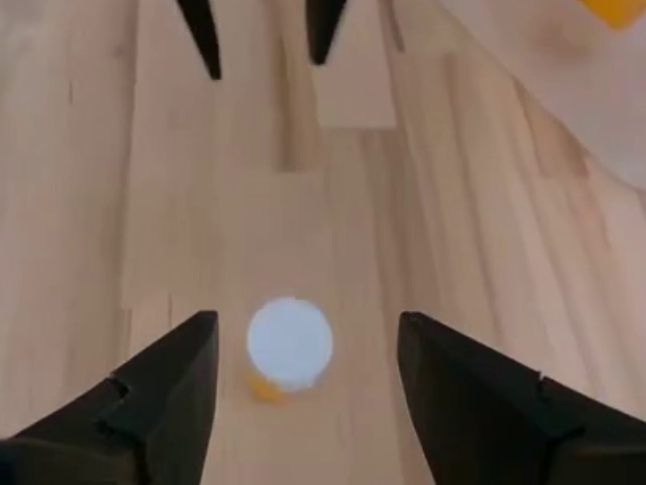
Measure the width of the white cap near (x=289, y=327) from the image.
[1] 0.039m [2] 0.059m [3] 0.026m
3
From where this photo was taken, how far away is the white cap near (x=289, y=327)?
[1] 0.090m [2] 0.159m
2
